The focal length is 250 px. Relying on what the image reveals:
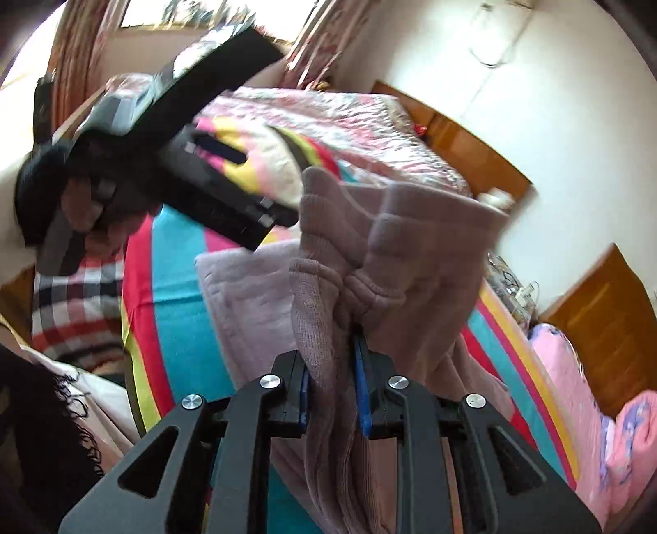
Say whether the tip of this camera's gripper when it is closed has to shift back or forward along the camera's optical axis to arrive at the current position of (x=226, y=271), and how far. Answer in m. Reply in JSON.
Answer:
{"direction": "forward", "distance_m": 0.088}

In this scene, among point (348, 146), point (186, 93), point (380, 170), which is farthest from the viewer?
point (348, 146)

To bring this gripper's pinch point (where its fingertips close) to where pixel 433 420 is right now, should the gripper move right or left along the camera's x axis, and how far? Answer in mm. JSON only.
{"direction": "right", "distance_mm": 27}

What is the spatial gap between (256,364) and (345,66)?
107.89 inches

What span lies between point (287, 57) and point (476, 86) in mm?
1556

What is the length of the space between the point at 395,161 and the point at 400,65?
1.168m

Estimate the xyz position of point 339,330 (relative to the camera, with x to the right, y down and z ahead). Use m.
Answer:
(0.004, 0.027, 0.112)

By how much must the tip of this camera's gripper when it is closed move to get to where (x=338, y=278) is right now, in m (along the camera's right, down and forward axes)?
(0.002, -0.033, -0.019)

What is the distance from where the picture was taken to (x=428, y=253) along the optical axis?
117mm

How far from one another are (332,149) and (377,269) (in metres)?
0.917

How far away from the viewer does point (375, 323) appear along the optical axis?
0.118 metres

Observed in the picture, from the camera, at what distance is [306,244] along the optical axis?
0.371ft

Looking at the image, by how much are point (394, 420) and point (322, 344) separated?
0.040 metres

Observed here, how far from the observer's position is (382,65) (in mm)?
1655

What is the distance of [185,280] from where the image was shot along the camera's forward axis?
22.3 centimetres

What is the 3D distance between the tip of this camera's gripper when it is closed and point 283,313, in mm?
107

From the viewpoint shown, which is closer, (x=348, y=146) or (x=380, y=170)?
(x=380, y=170)

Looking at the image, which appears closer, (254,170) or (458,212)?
(458,212)

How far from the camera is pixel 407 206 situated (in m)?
0.108

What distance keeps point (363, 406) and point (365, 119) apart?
68.20 inches

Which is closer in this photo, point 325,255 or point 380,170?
point 325,255

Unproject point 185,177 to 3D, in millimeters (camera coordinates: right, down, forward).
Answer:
(-68, -44, 98)

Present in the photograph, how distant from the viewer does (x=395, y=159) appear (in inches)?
50.50

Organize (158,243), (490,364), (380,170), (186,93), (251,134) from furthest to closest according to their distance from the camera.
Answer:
(380,170) > (251,134) > (490,364) > (158,243) > (186,93)

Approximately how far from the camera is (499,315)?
16.76 inches

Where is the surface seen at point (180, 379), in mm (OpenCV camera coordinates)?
(-121, 87, 164)

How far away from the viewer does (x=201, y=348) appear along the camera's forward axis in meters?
0.190
